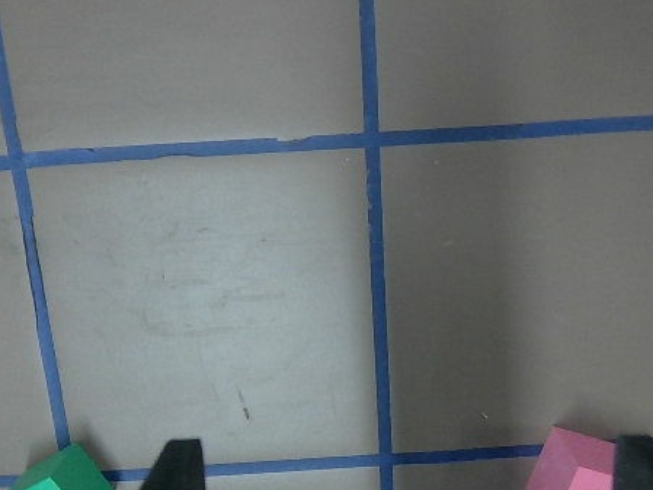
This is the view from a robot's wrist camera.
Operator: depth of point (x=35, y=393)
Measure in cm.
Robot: The depth is 50.3 centimetres.
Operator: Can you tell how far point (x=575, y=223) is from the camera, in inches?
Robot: It's about 18.4 inches away.
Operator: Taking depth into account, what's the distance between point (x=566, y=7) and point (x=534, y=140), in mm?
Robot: roughly 85 millimetres
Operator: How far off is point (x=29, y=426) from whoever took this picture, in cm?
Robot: Estimated at 50.8 centimetres.
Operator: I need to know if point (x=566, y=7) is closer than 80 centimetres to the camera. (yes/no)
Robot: Yes.
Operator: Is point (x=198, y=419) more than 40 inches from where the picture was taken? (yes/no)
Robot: No.
